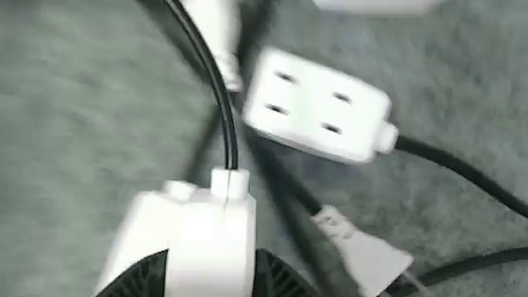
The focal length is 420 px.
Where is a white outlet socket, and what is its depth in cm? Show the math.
Pixel: (318, 101)
Endpoints: (251, 86), (396, 138)
Span in the image = sqrt((396 - 251)**2 + (138 - 86)**2) = 154 px
Real span ~ 6.1 cm
Depth = focal length * real span / span in the image = 420 * 6.1 / 154 = 16.6 cm
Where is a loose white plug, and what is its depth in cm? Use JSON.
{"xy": [365, 266], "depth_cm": 17.0}
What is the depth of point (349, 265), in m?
0.172
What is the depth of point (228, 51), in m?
0.164
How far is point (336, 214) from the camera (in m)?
0.174
